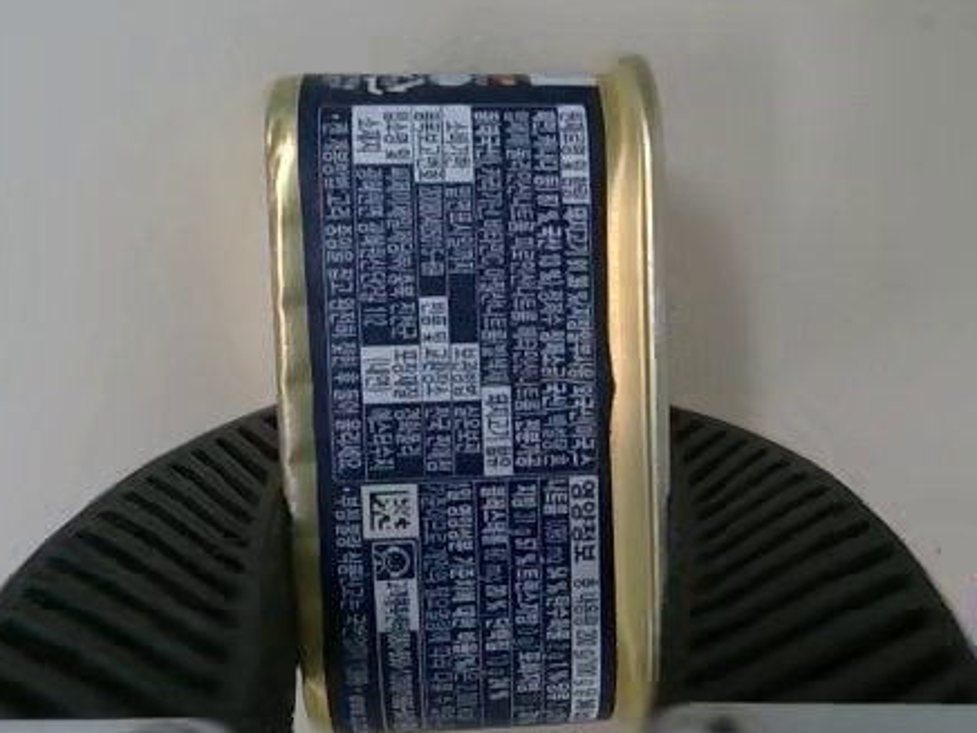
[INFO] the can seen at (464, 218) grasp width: 1.7 inches
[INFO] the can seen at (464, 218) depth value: 4.0 inches
